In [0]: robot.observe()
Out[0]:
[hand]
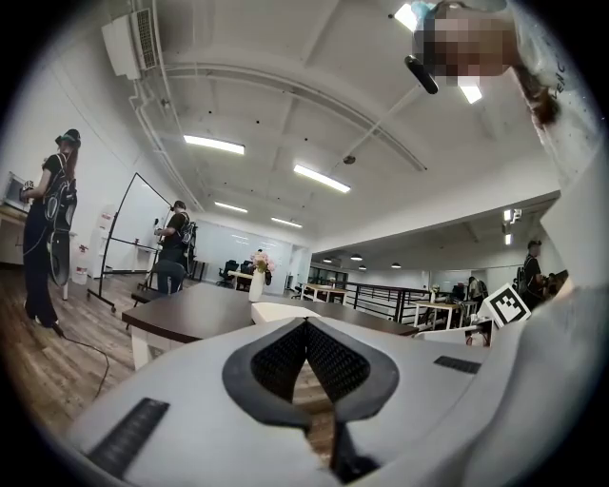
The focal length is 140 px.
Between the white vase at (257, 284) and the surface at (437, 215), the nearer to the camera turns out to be the white vase at (257, 284).
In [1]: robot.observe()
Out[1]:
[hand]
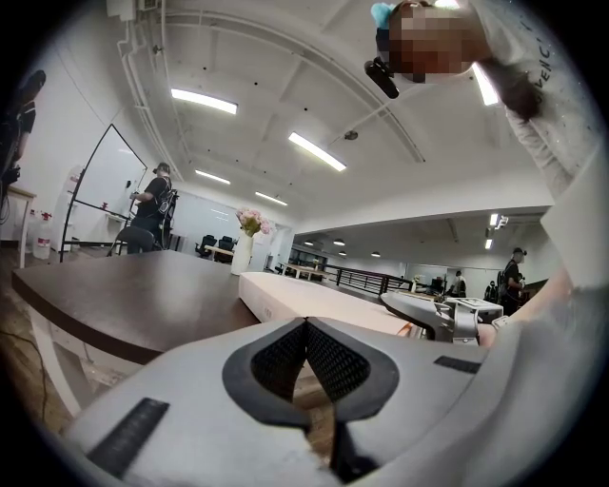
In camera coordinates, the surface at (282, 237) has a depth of 21 feet.
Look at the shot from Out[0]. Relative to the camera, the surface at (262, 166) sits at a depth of 12 feet.
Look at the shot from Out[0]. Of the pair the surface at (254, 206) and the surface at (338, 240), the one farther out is the surface at (254, 206).
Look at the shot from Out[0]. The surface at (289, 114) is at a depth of 7 feet.
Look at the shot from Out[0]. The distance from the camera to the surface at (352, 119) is 6 feet.
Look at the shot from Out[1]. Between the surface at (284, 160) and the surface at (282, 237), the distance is 11 feet.
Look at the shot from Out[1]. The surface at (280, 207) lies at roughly 20 feet from the camera.
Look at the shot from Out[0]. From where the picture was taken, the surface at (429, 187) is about 7 feet away.
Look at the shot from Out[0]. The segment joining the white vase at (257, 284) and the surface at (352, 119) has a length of 9 feet.
